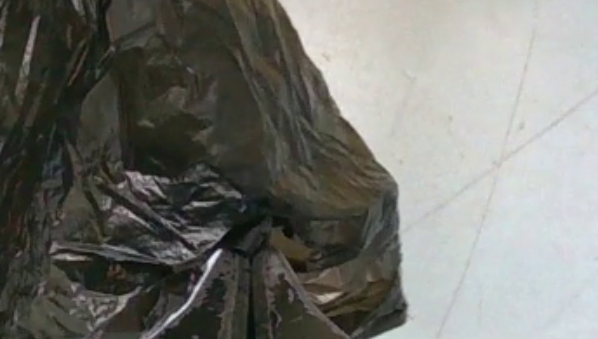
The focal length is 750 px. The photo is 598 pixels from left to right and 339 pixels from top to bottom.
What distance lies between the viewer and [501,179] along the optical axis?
1.327 ft

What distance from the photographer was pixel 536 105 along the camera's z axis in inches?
15.93

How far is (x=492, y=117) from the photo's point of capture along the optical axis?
413 mm

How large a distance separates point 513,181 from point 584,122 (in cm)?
4.6

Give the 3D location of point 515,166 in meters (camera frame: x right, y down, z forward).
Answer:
(0.113, -0.002, 0.402)

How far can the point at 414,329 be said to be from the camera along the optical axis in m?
0.408

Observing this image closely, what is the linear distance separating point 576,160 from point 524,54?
0.065 meters

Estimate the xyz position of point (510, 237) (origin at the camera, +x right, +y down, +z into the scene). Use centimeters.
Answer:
(10.9, 3.5, 39.7)

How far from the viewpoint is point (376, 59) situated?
45.0 cm

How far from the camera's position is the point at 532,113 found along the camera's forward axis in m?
0.404

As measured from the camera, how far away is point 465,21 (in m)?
0.430

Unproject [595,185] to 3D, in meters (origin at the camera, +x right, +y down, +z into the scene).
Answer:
(0.148, 0.008, 0.384)

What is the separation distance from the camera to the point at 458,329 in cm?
39.9

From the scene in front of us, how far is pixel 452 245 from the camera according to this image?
16.09 inches

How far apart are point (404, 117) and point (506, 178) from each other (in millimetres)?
68

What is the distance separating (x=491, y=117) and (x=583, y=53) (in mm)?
57
